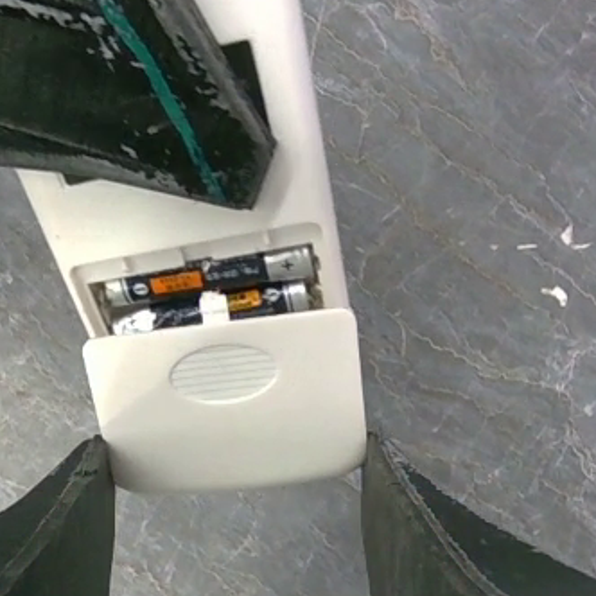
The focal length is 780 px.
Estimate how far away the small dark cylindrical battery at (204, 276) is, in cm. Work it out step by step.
Physical size: about 3.8 cm
Edges: (105, 291), (313, 261)
Size in the image = sqrt((313 - 105)^2 + (291 - 261)^2) = 210 px
Depth = focal length * physical size / size in the image = 780 * 3.8 / 210 = 14.1 cm
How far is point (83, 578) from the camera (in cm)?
10.9
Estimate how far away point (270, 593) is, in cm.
28.5
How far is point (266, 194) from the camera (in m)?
0.131
